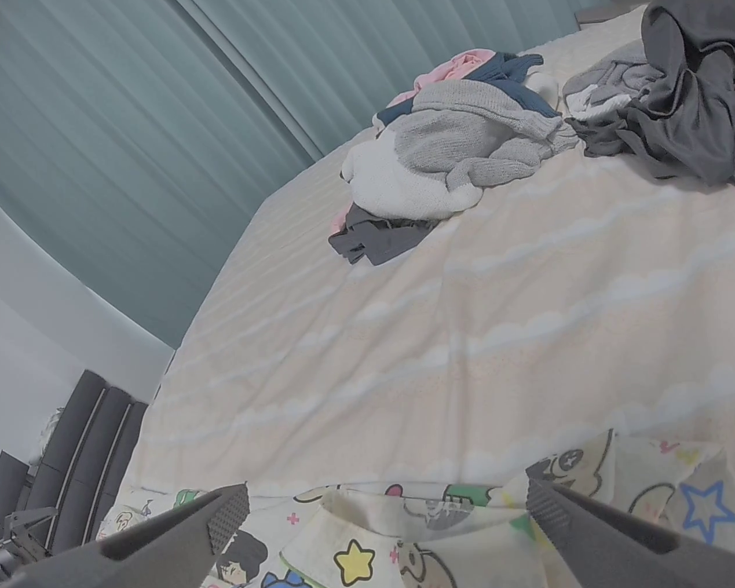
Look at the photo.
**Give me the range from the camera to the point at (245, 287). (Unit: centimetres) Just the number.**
59

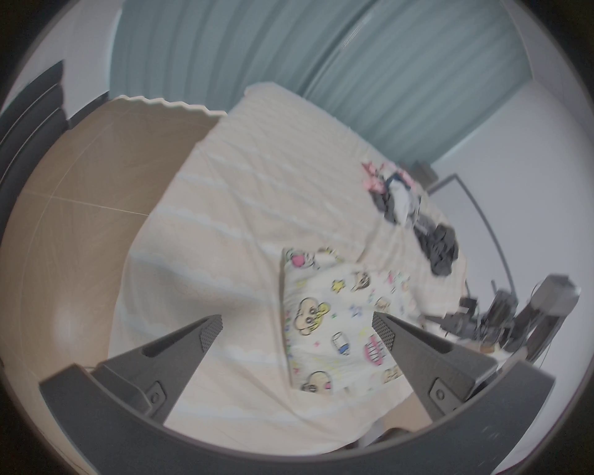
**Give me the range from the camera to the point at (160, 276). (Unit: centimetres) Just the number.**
15

